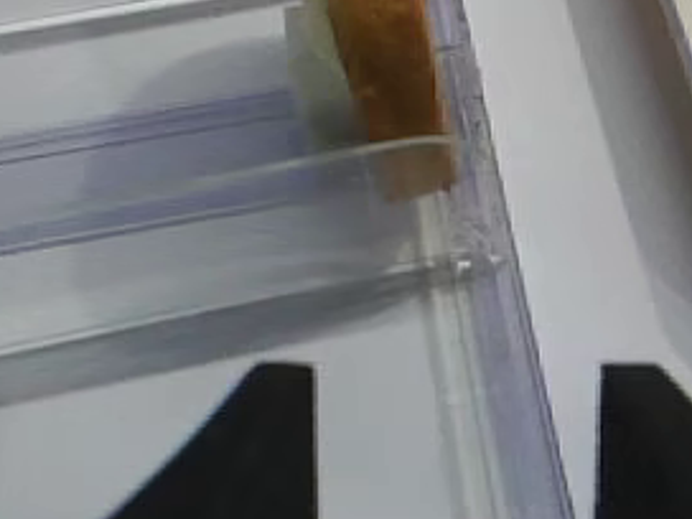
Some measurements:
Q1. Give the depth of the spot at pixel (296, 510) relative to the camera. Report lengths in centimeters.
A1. 10.9

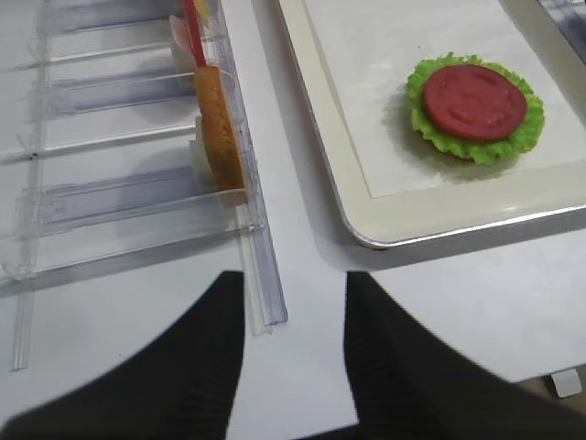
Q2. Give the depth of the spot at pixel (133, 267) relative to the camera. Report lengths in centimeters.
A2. 32.9

